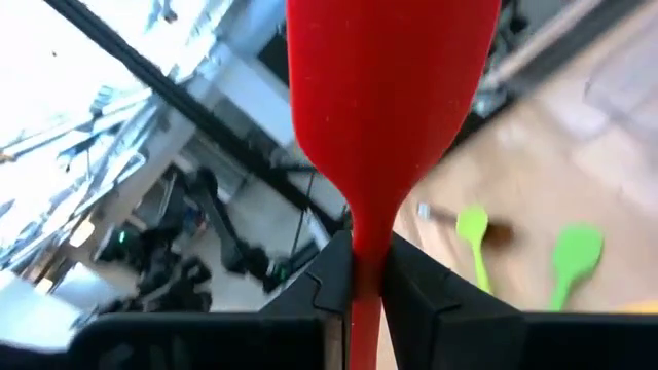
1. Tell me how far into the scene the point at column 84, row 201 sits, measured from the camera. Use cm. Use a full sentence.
The distance from the camera to the point at column 84, row 201 is 425.7 cm.
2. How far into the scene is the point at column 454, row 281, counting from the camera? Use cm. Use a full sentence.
The camera sees the point at column 454, row 281 at a depth of 6.9 cm.
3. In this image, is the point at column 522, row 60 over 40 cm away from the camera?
yes
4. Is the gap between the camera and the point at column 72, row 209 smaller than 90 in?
no
